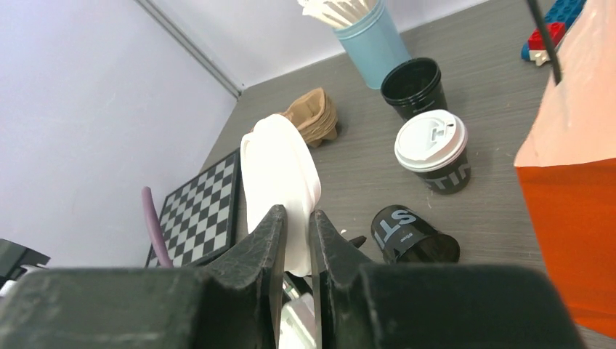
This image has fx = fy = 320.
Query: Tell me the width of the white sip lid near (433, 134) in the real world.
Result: 8.8 cm
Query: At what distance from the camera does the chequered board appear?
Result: It's 79.2 cm away.
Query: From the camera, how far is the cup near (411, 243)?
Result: Depth: 34.7 cm.
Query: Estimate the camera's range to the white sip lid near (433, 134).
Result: It's about 39.0 cm away.
